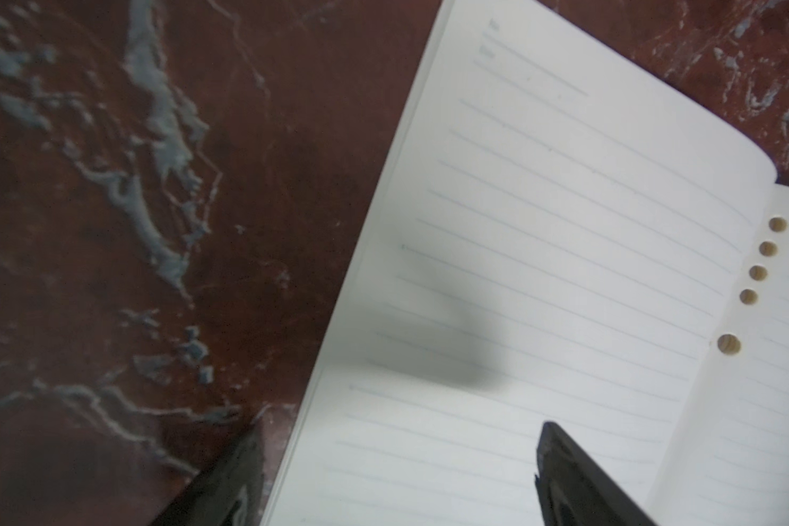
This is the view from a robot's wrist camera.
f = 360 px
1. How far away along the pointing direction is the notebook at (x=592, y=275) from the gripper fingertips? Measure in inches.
The notebook at (x=592, y=275) is 1.5 inches ahead.
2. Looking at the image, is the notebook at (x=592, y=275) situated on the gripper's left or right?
Right, that's it.
